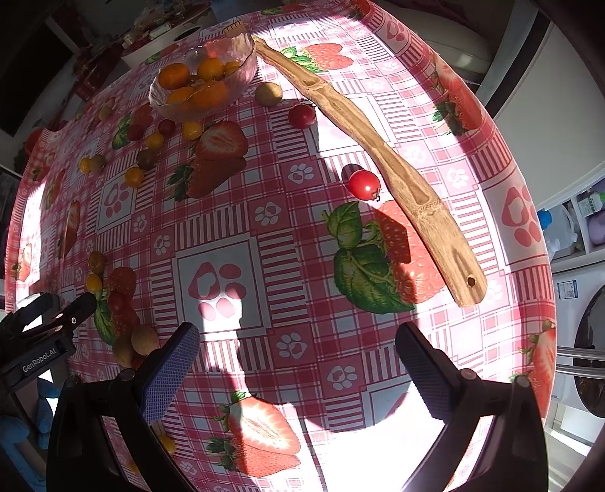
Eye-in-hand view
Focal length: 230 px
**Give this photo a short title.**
Gripper over a table of scattered fruit

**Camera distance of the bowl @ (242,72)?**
16.2 cm

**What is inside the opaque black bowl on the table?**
The bowl is actually clear, not opaque black, and it holds orange-colored fruit.

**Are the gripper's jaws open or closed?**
The gripper's jaws are open.

